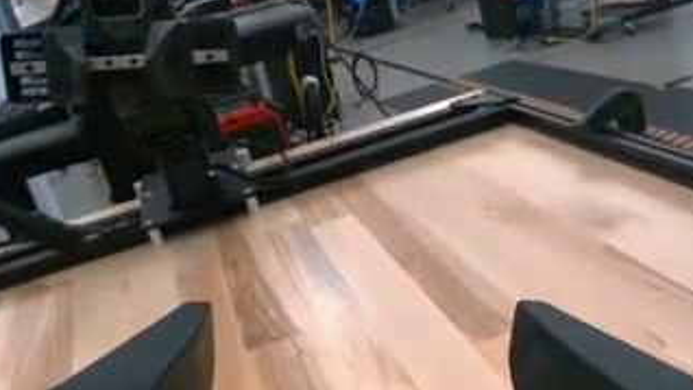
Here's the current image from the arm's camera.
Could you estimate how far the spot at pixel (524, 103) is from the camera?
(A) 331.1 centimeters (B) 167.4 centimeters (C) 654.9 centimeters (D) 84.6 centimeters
D
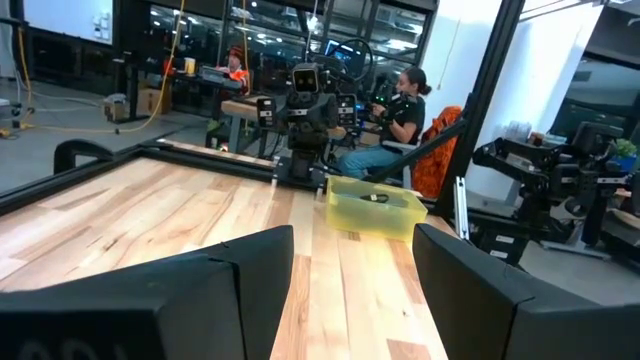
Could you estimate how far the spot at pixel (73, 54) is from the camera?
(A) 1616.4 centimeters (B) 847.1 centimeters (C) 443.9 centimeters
C
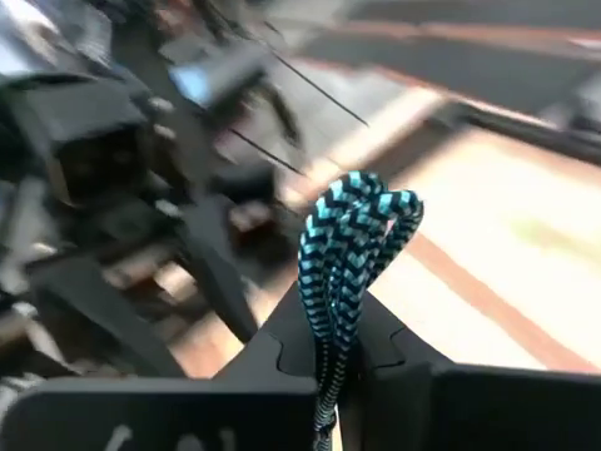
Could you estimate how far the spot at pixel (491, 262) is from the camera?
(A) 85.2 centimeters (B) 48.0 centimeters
B
